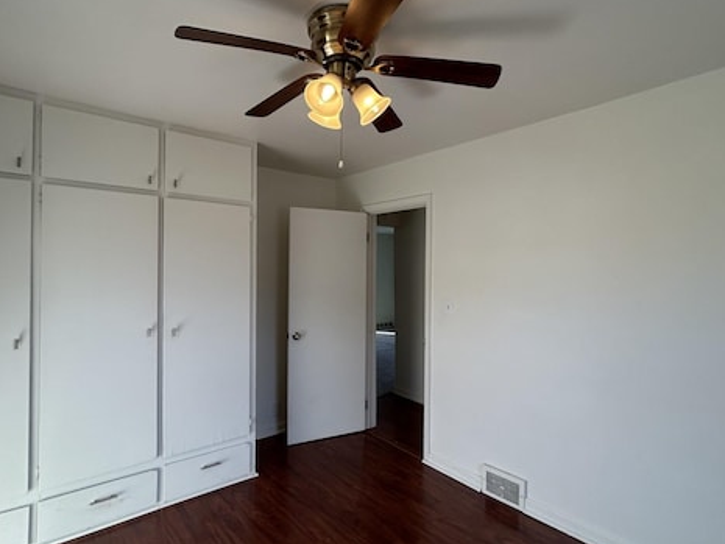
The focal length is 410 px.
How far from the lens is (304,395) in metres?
3.57

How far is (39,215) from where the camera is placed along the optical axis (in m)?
2.18

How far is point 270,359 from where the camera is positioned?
3.74 m

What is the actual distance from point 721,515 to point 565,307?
110 cm

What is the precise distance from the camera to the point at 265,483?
2.86 m

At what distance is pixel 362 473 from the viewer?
9.89 ft

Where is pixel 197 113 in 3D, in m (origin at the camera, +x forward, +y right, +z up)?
(2.41, -0.97, 0.93)

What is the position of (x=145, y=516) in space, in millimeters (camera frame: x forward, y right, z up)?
(2463, -1288, -1453)

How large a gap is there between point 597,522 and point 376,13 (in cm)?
261

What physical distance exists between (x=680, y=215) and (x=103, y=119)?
3.06m

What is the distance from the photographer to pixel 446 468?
3.03 metres

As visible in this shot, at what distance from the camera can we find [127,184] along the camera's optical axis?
2.44 meters

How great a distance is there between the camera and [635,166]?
6.92 ft

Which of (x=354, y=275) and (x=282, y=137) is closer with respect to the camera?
(x=282, y=137)

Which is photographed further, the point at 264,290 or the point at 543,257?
the point at 264,290

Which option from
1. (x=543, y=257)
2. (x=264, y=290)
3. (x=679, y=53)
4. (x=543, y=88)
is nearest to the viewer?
(x=679, y=53)

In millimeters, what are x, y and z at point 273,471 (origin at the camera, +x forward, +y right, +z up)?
(3035, -651, -1458)

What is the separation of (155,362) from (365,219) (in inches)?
82.5

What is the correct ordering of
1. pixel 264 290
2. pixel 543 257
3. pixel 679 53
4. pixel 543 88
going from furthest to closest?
pixel 264 290 → pixel 543 257 → pixel 543 88 → pixel 679 53

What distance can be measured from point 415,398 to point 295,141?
315 centimetres

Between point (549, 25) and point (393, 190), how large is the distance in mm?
2075

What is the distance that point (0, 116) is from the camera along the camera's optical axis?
6.75ft

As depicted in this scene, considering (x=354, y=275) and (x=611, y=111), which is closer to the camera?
(x=611, y=111)
